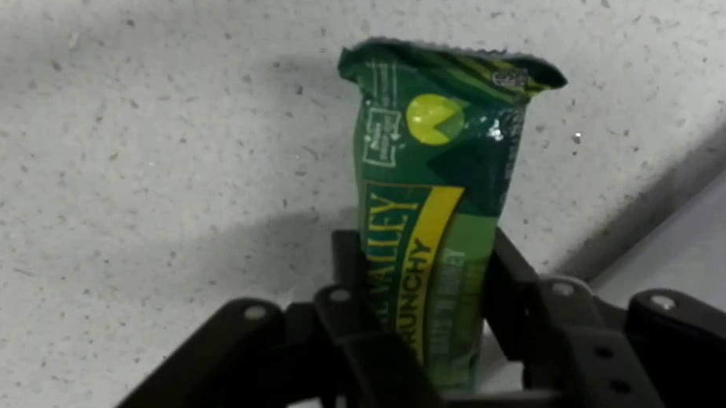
- Which is at a greater distance from the camera, pixel [430, 217] or pixel [165, 320]?
- Pixel [165, 320]
- Hey, which is nearer the camera, pixel [369, 243] or pixel [725, 19]?
- Pixel [369, 243]
- Need depth of pixel [311, 109] from the camera. Roughly is fine. Say it as you would aloud.
- Seventeen centimetres
- Which is more close to camera, pixel [676, 147] or pixel [331, 10]?
- Pixel [331, 10]
